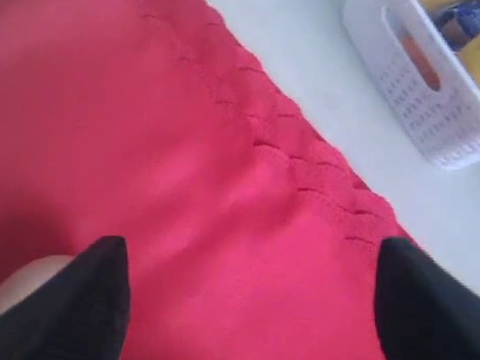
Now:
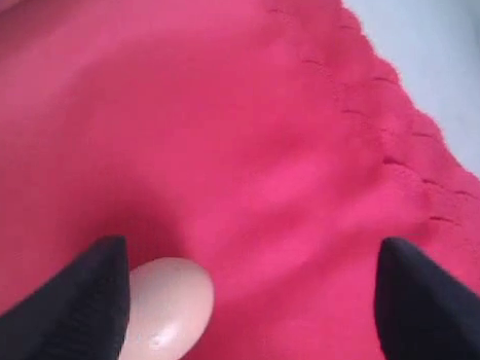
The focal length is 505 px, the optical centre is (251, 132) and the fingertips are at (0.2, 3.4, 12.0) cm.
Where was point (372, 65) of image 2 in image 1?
[237, 56]
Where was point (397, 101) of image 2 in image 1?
[262, 87]
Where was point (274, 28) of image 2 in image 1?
[148, 31]
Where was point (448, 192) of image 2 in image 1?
[312, 165]
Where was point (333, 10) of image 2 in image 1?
[199, 9]
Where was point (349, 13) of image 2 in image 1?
[213, 11]
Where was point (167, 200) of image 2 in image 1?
[58, 201]
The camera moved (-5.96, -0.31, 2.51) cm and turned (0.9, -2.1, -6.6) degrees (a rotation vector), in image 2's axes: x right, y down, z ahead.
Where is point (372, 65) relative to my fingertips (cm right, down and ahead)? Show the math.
Match in image 1: (237, 56)
Lens distortion: small
Corrected for the turn = (237, 56) rotated by (-0.9, 2.1, 6.6) degrees = (264, 64)
Parallax in x = 264 - 372 = -108 px
Pixels from centre = 264 - 251 = 13 px
Depth = (focal length * move right - pixels from centre * move ahead) / parallax = (505 * (-5.96) - 13 * 2.51) / (-108) = (-3009.8 - 32.63) / (-108) = -3042.43 / (-108) = 28.2 cm
Right of the camera = (x - centre x) * depth / focal length = (372 - 251) * 28.2 / 505 = 6.8 cm
Down from the camera = (y - centre y) * depth / focal length = (65 - 132) * 28.2 / 505 = -3.7 cm
Offset = (right, down, depth) - fingertips = (6.8, -3.7, 28.2) - (0.2, 3.4, 12.0) = (6.6, -7.1, 16.2) cm
Between the fingers? no
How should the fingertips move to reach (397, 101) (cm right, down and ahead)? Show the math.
Match in image 1: (262, 87)
Lens distortion: small
Corrected for the turn = (262, 87) rotated by (-0.9, 2.1, 6.6) degrees = (285, 98)
Parallax in x = 285 - 397 = -112 px
Pixels from centre = 285 - 251 = 34 px
Depth = (focal length * move right - pixels from centre * move ahead) / parallax = (505 * (-5.96) - 34 * 2.51) / (-112) = (-3009.8 - 85.34) / (-112) = -3095.14 / (-112) = 27.6 cm
Right of the camera = (x - centre x) * depth / focal length = (397 - 251) * 27.6 / 505 = 8.0 cm
Down from the camera = (y - centre y) * depth / focal length = (101 - 132) * 27.6 / 505 = -1.7 cm
Offset = (right, down, depth) - fingertips = (8.0, -1.7, 27.6) - (0.2, 3.4, 12.0) = (7.8, -5.1, 15.6) cm
Between the fingers? no
